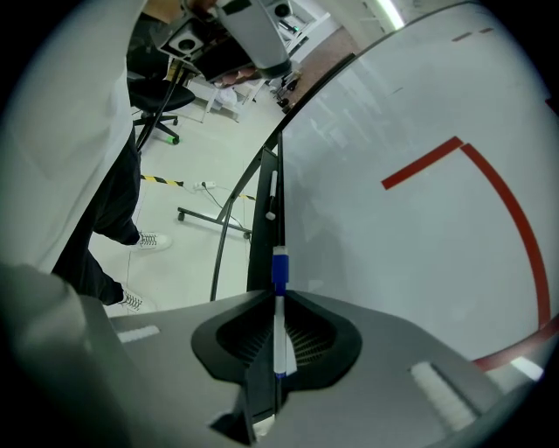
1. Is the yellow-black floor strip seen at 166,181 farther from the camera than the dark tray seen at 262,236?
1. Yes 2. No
1
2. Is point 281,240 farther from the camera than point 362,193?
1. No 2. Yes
2
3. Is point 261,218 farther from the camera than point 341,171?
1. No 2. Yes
2
